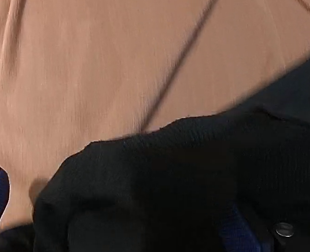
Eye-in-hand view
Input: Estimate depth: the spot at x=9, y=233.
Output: approximately 120 mm
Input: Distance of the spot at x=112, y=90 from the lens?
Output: approximately 136 mm
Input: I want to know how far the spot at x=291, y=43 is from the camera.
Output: approximately 141 mm
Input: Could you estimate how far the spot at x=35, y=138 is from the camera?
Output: approximately 132 mm
